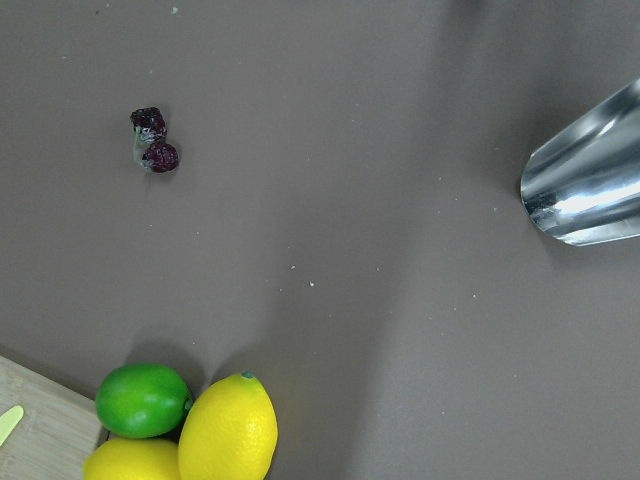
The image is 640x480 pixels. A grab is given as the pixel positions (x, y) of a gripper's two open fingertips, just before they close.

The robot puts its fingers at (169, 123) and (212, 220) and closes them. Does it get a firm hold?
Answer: No

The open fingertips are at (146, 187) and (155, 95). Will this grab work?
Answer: Yes

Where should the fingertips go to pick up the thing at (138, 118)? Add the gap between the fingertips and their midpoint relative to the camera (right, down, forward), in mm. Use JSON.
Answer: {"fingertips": [[133, 97], [174, 193]], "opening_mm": 86, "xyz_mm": [-134, -75, 369]}

